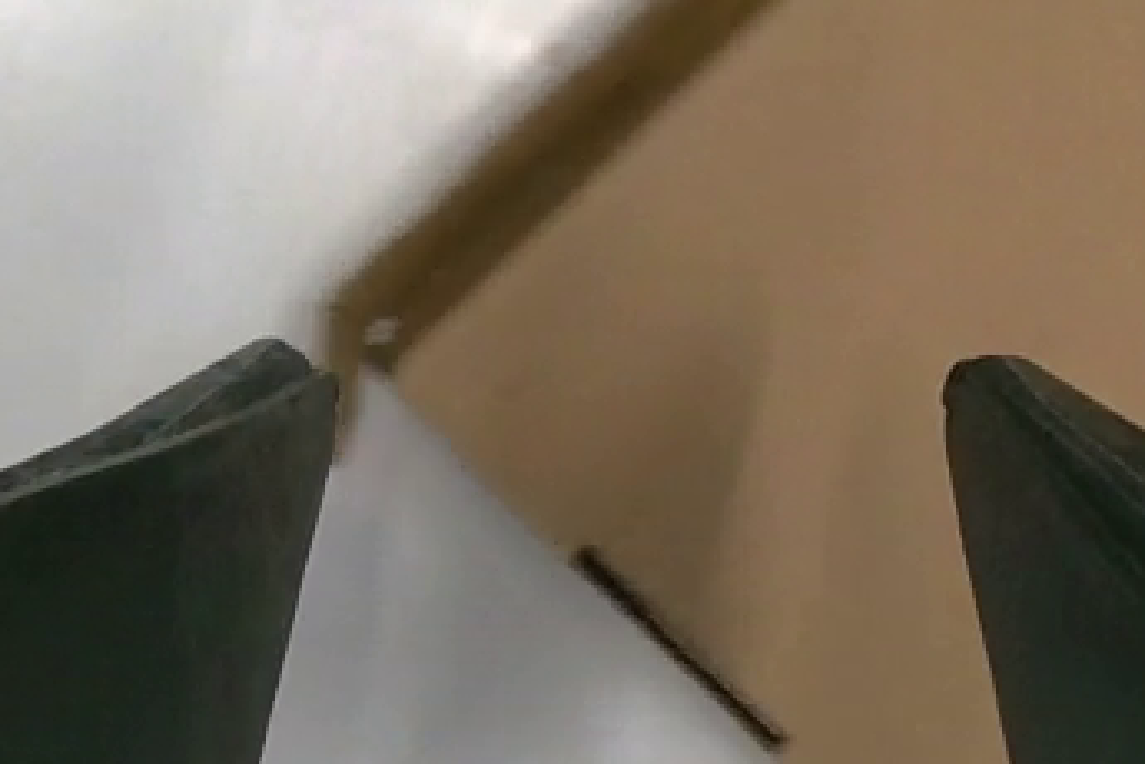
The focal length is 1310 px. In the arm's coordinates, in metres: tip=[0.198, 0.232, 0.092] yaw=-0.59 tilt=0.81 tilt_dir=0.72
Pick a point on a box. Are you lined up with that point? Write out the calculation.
Box: pixel (1030, 260)
Going straight down, the gripper lands at: (555, 313)
Gap right in the picture ≈ 0.078 m
Gap up in the picture ≈ 0.005 m
Picture right, in the arm's axes = (cos(yaw), sin(yaw)) = (cos(-0.59), sin(-0.59)) = (0.831, -0.556)
Picture up, in the arm's axes = (-sin(yaw), cos(yaw)) = (0.556, 0.831)
Move = gap right × picture right + gap up × picture up = 0.078 × (0.831, -0.556) + 0.005 × (0.556, 0.831) = (0.068, -0.039) m
Goal = tip + move = (0.198, 0.232) + (0.068, -0.039) = (0.266, 0.193) m
Distance to move = √(0.068² + (-0.039)²) = 0.078 m
Lined up (within 0.02 m)? 0.078 ≥ 0.02, so no
